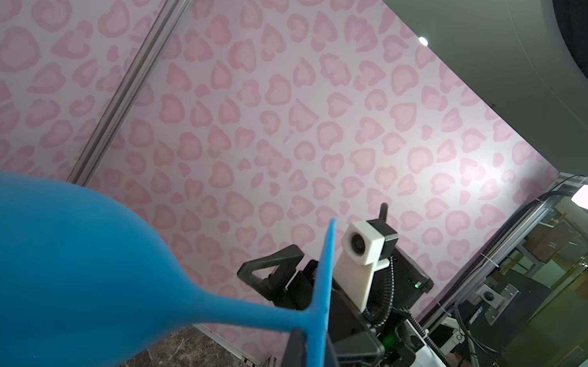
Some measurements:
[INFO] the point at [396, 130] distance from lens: 699 mm
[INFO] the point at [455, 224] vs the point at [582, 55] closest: the point at [455, 224]
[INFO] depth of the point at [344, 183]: 732 mm
